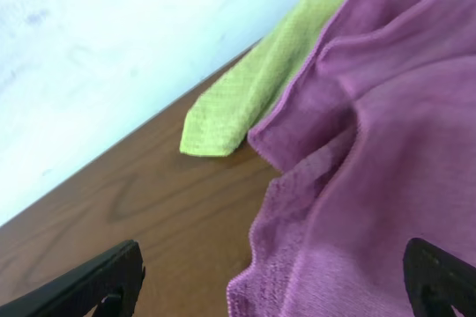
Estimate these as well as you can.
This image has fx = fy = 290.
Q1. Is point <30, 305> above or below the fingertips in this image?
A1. In the image, point <30, 305> is below the fingertips.

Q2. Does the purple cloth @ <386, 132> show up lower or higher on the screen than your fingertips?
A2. The purple cloth @ <386, 132> is higher in the photo.

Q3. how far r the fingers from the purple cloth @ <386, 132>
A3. It measures 10.8 cm.

